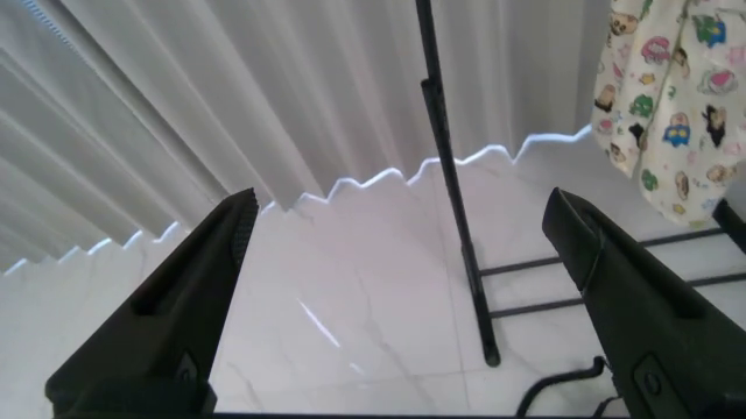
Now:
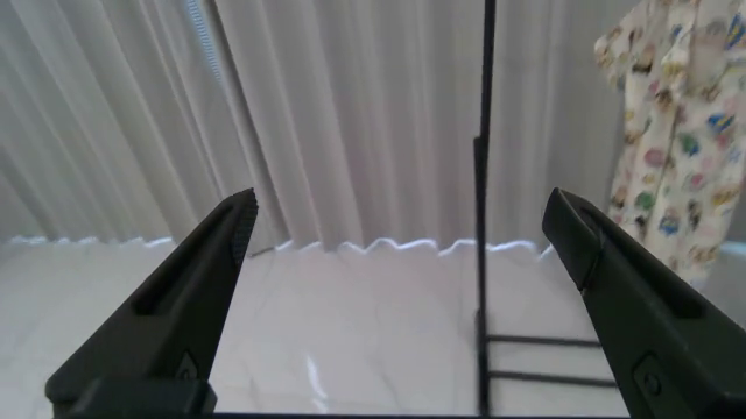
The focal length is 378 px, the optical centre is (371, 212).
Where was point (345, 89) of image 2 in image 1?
[240, 21]
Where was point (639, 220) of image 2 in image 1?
[635, 129]
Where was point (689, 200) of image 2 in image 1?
[707, 105]
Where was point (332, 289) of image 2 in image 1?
[303, 255]
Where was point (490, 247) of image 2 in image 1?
[458, 162]
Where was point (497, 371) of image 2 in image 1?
[497, 312]
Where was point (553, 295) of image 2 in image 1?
[536, 203]
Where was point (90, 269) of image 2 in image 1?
[34, 299]
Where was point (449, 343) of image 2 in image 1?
[439, 288]
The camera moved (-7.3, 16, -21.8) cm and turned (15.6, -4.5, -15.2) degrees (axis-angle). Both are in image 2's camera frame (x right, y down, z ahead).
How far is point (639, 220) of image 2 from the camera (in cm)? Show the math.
Match in image 1: (635, 129)
Lens distortion: small
Without the rotation = (635, 129) rotated by (-15.6, 4.5, 15.2) degrees = (682, 311)
Disparity in y = 311 - 220 = 91 px
Pixels from centre = 311 - 212 = 99 px
Depth = (focal length * move down - pixels from centre * move ahead) / disparity = (378 * 16 - 99 * (-21.8)) / 91 = (6048 - (-2158.2)) / 91 = 8206.2 / 91 = 90.2 cm
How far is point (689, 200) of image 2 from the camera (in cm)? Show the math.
Match in image 1: (707, 105)
Lens distortion: small
Without the rotation = (707, 105) rotated by (-15.6, 4.5, 15.2) degrees = (765, 307)
Disparity in y = 307 - 200 = 107 px
Pixels from centre = 307 - 212 = 95 px
Depth = (focal length * move down - pixels from centre * move ahead) / disparity = (378 * 16 - 95 * (-21.8)) / 107 = (6048 - (-2071)) / 107 = 8119 / 107 = 75.9 cm
